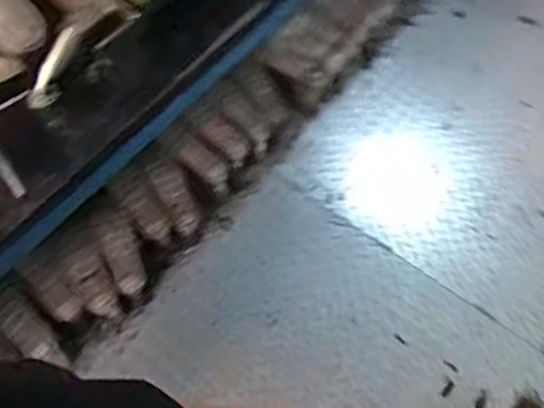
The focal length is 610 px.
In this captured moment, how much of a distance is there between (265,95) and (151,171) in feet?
1.242

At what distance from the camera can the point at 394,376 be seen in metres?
1.498

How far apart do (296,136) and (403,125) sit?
0.344m

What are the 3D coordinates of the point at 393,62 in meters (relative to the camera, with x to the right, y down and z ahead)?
(0.391, -0.456, 1.931)

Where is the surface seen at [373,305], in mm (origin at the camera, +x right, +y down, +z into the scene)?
(267, 262, 1592)

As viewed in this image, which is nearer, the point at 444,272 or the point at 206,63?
the point at 206,63

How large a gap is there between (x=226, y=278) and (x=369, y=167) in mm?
530

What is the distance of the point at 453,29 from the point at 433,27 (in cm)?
7.3

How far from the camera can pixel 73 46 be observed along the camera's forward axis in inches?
34.25

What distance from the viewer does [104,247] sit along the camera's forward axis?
1.460 metres

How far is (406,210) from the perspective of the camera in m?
1.720

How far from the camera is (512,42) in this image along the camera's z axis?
204.5 centimetres

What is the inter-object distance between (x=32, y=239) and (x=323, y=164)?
0.912 meters

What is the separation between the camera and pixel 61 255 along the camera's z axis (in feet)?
4.681

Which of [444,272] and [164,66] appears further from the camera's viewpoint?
[444,272]

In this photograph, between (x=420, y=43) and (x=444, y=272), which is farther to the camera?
(x=420, y=43)

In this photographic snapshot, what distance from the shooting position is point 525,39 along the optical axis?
2.041 meters

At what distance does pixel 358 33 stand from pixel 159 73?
93.5 cm

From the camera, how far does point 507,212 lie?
1698mm

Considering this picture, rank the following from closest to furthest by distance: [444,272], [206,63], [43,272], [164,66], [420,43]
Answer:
[164,66] < [206,63] < [43,272] < [444,272] < [420,43]

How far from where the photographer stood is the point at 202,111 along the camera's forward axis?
157.2 centimetres

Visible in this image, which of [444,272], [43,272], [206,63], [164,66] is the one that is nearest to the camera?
[164,66]

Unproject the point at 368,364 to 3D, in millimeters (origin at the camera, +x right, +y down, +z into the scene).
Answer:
(240, 393, 1512)
